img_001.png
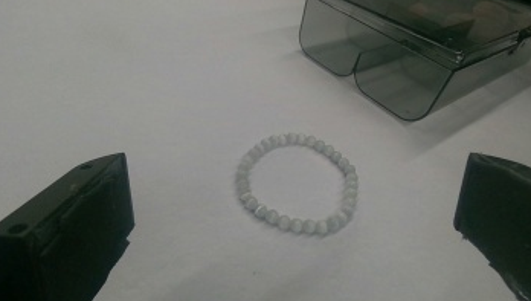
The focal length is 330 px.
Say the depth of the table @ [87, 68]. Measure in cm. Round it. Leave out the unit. 21
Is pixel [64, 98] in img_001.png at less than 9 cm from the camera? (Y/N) N.
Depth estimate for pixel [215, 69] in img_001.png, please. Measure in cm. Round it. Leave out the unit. 24
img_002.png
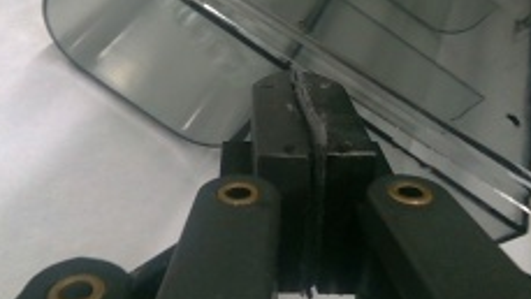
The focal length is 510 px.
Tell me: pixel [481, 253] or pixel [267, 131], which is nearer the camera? pixel [481, 253]
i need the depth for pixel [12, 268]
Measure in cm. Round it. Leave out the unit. 11
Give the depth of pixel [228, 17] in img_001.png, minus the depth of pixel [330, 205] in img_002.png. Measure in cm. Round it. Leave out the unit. 23
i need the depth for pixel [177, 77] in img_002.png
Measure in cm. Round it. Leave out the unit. 13
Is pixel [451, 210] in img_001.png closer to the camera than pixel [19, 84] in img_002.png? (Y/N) N.
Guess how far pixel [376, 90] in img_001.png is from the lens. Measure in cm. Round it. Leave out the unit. 23
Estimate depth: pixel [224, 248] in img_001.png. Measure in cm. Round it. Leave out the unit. 14
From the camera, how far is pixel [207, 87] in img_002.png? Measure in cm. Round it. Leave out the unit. 13
